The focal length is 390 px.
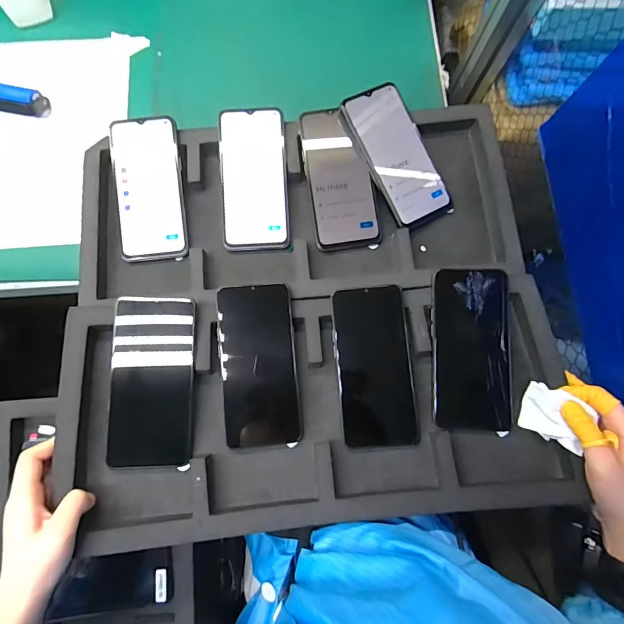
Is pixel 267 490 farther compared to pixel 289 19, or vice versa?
pixel 289 19

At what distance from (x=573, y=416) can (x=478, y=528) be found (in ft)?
0.873

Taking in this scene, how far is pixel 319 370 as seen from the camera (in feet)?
1.394

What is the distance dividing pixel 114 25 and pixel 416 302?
0.565 metres

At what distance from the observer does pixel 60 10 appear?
1.821ft

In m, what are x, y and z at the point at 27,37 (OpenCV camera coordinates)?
(-0.396, -0.381, 0.546)

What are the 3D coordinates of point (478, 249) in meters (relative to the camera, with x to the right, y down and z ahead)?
(0.194, -0.072, 0.457)

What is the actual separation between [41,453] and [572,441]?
474 mm

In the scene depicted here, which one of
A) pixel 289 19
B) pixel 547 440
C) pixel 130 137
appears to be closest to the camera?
pixel 547 440

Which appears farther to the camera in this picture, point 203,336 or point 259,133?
point 259,133

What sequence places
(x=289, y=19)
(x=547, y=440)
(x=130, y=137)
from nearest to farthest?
(x=547, y=440) → (x=130, y=137) → (x=289, y=19)

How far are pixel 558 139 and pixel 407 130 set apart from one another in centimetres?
16.2

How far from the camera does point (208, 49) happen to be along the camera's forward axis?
1.758 ft

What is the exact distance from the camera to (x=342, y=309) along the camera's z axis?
84.2 cm

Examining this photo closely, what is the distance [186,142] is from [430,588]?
487mm

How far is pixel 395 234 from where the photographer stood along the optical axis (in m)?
0.451

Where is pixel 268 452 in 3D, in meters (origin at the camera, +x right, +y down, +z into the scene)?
(-0.043, 0.141, 0.395)

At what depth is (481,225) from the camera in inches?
18.29

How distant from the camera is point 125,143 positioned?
44.9cm

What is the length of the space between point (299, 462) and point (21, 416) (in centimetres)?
33.0

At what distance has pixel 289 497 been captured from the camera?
0.379m

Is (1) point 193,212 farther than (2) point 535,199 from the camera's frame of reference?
No

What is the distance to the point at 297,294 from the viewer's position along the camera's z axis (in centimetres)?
42.2
